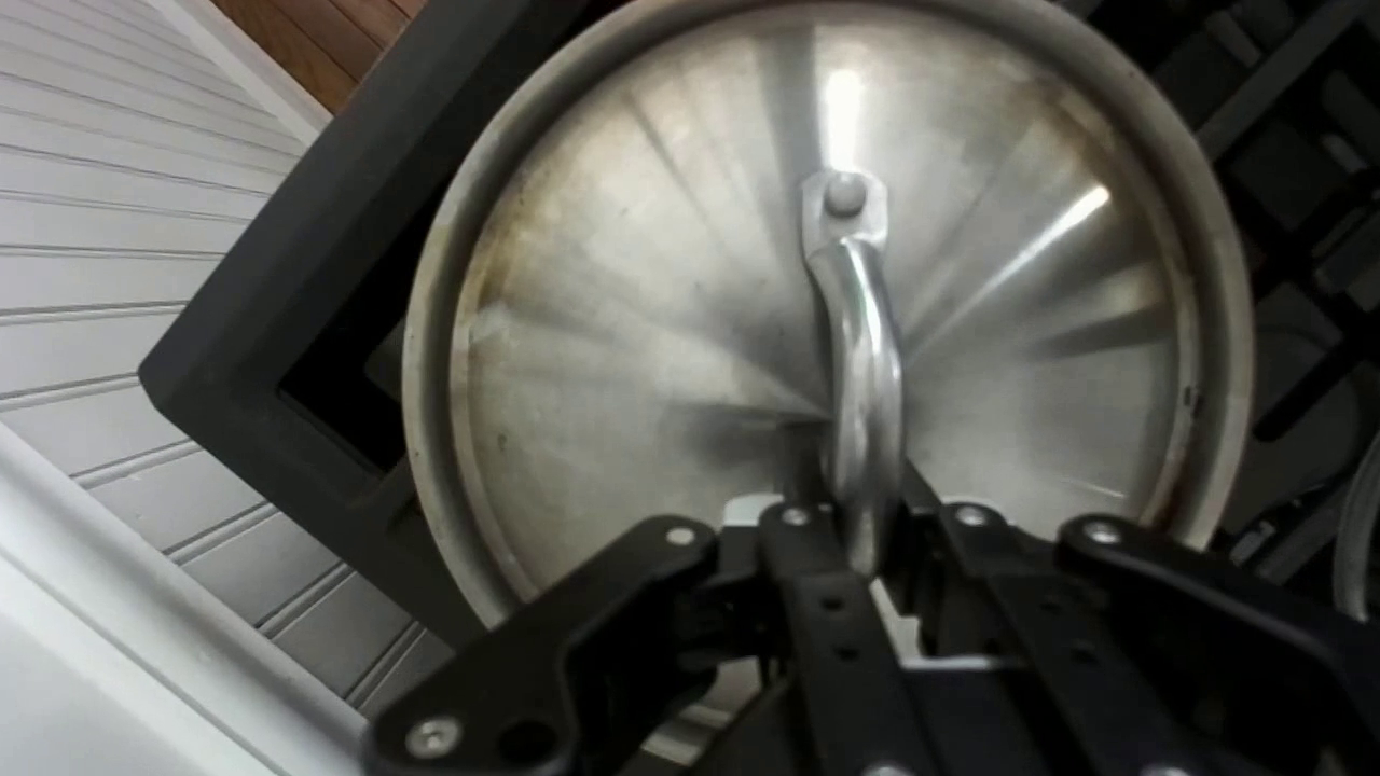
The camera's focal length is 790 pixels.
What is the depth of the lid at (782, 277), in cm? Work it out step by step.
Real size: about 18.5 cm
Edge pixels: (409, 335), (1225, 210)
Size in the image = sqrt((1225 - 409)^2 + (335 - 210)^2) = 826 px
Depth = focal length * real size / size in the image = 790 * 18.5 / 826 = 17.7 cm
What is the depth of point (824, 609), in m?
0.096
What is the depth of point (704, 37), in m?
0.174
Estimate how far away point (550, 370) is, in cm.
18.4
